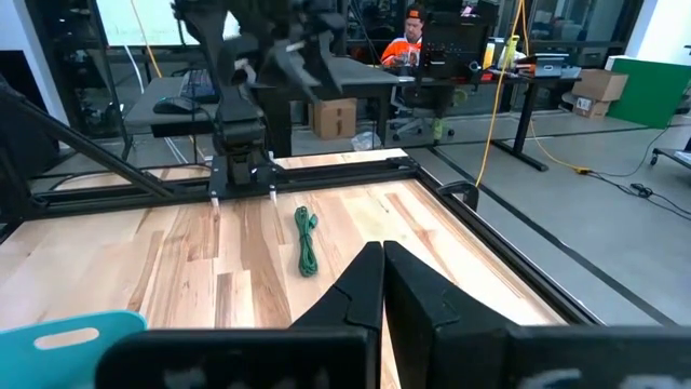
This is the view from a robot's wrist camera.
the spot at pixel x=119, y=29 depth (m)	2.4
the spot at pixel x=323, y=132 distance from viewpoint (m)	3.3
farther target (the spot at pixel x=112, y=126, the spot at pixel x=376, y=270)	spot at pixel x=112, y=126
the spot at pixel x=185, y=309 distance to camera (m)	0.4
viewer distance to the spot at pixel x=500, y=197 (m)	2.5
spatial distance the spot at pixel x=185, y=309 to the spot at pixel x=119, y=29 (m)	2.7
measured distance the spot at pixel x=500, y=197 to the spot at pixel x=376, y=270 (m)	2.6
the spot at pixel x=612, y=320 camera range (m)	1.5
